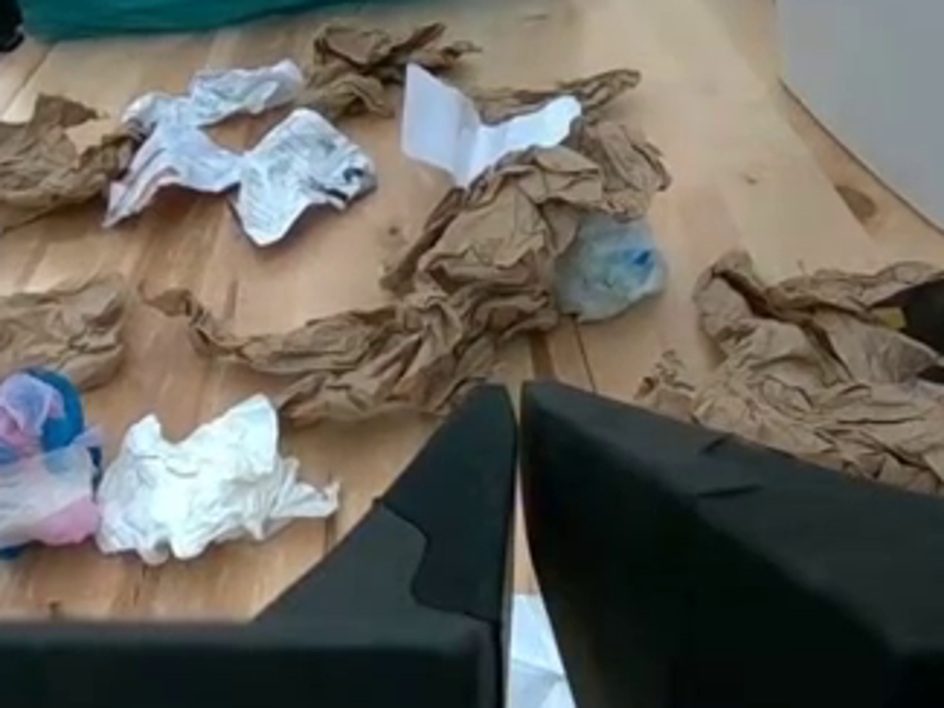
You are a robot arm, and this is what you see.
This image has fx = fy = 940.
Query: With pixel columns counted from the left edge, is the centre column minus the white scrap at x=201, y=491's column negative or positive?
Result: Positive
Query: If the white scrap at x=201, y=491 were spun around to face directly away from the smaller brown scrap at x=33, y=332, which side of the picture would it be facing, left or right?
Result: Right
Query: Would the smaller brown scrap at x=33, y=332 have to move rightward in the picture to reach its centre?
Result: Yes
